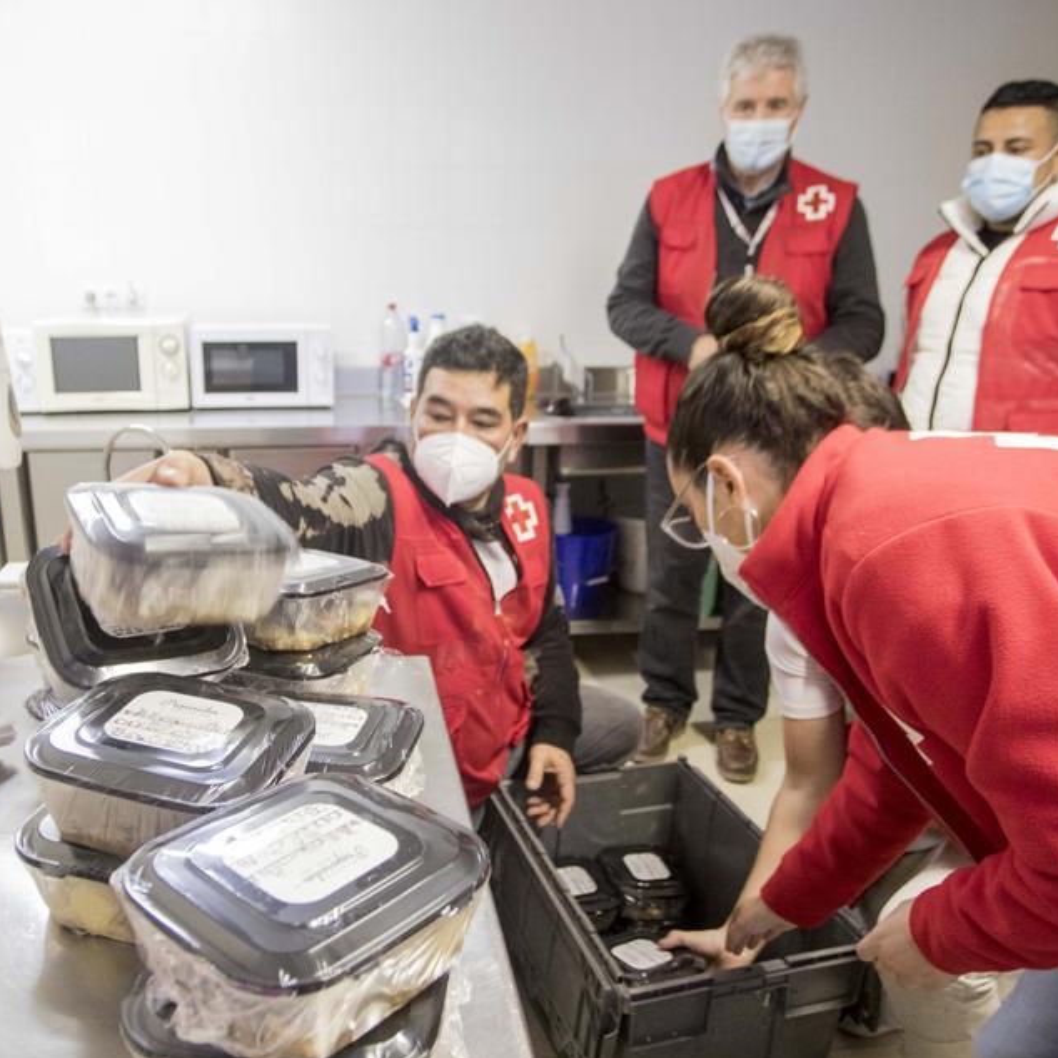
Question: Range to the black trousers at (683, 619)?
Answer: Depth: 253.0 cm.

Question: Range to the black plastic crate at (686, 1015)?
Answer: Depth: 134.9 cm.

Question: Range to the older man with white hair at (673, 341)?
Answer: Depth: 236.8 cm.

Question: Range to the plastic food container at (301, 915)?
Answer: Depth: 70.1 cm.

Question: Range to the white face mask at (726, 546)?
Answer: Depth: 124.3 cm.

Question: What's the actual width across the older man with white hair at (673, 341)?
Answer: Something like 57.4 cm.

